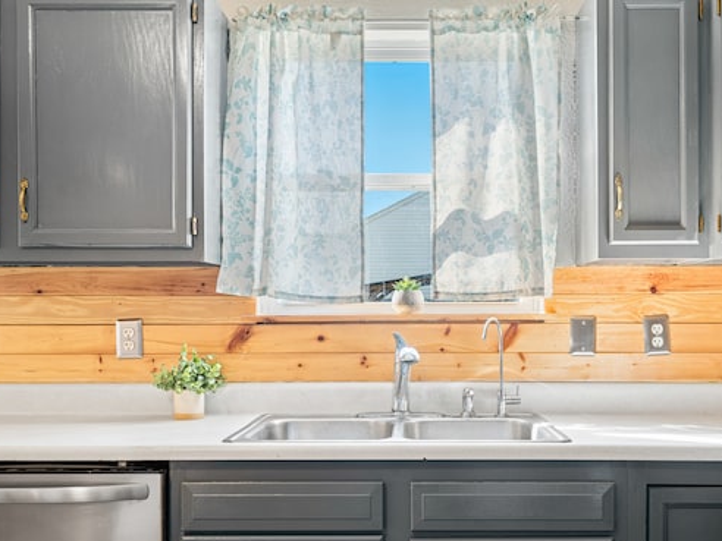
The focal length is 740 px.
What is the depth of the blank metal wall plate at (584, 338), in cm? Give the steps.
Edges: (583, 316), (583, 355)
True size ≈ 12.7 cm
Apparent size = 355 - 316 = 39 px
Depth = focal length · true size / apparent size = 740 · 12.7 / 39 = 241.0 cm
